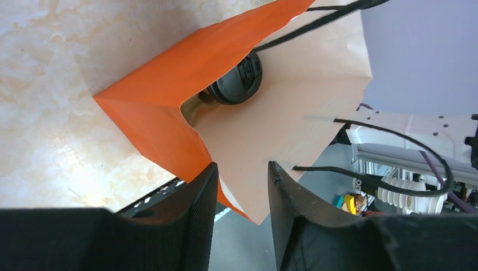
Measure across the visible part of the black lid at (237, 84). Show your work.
True size ≈ 8.4 cm
Edges: (217, 101), (261, 66)
Size in the image = √((261 − 217)² + (101 − 66)²) = 56 px
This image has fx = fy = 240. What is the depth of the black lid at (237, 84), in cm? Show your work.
Distance from the camera = focal length × true size ÷ size in the image = 240 × 8.4 ÷ 56 = 36.0 cm
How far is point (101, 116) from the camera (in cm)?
34.1
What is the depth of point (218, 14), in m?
0.438
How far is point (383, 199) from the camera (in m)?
0.811
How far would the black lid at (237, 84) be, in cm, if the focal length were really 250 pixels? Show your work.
Distance from the camera = focal length × true size ÷ size in the image = 250 × 8.4 ÷ 56 = 37.5 cm
